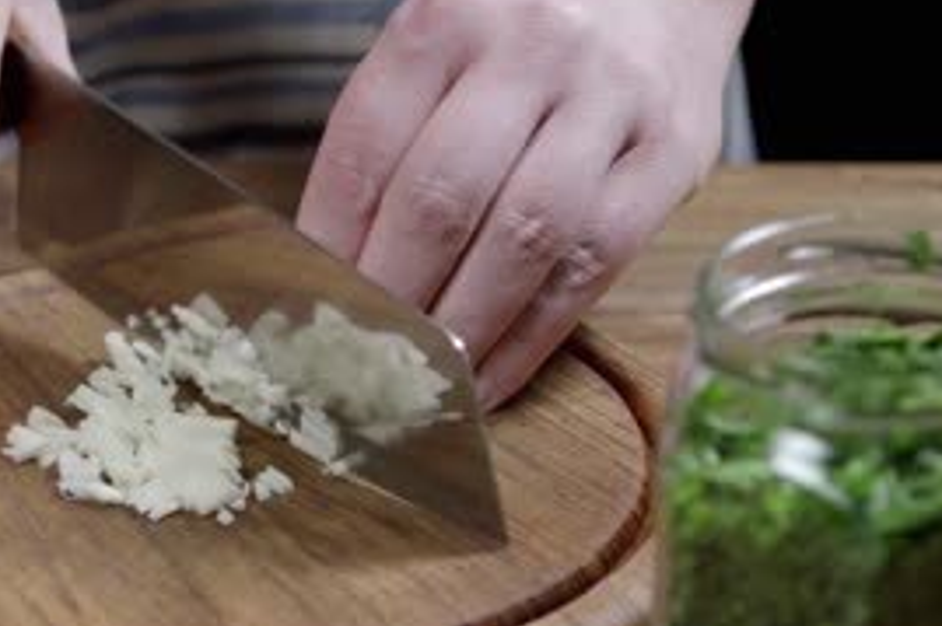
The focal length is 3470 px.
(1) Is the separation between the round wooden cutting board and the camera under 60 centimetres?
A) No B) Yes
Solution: A
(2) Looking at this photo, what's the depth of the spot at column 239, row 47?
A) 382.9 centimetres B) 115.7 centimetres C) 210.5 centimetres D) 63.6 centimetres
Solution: B
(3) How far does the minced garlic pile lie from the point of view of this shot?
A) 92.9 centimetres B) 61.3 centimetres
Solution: A
